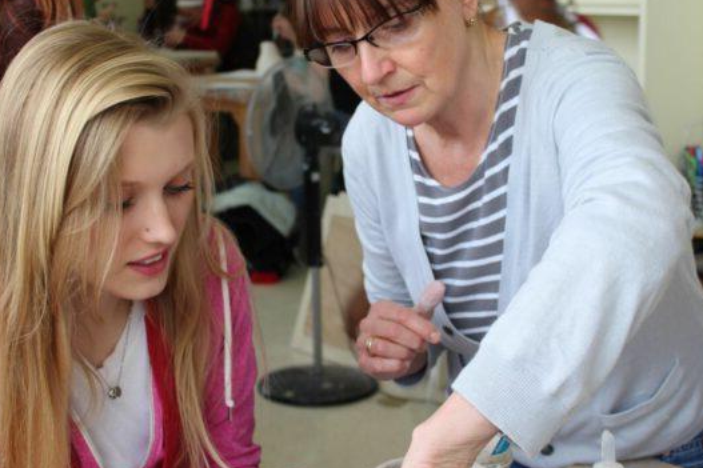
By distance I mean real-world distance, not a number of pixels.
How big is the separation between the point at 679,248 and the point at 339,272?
11.3ft

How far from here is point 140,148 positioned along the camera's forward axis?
131 centimetres

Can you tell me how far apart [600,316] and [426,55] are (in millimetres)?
413

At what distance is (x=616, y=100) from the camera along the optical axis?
122 centimetres

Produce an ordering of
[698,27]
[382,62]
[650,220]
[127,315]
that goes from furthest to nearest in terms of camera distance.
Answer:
[698,27] > [127,315] > [382,62] > [650,220]

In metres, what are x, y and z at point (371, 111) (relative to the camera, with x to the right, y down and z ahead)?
(0.03, -0.16, 1.51)

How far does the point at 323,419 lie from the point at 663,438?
8.41ft

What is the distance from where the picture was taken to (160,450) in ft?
4.66

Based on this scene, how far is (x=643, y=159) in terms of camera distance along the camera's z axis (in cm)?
109

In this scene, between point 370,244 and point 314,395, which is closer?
point 370,244

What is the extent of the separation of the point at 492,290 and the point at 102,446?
1.72 feet

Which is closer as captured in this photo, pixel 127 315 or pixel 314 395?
pixel 127 315

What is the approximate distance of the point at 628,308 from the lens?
38.9 inches

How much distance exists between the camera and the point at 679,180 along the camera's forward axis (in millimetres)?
1082

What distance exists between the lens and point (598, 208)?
103cm

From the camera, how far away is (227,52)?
775 centimetres

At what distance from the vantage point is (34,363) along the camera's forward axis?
1312 mm

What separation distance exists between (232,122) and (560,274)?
6.20 m

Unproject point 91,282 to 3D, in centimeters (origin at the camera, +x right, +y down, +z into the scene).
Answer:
(-31, 6, 135)

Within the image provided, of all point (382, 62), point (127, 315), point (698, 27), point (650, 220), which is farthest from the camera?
point (698, 27)

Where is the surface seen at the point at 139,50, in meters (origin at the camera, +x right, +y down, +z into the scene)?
(-0.26, -0.23, 1.40)

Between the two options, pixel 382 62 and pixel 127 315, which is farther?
pixel 127 315

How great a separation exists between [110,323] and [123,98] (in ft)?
1.06
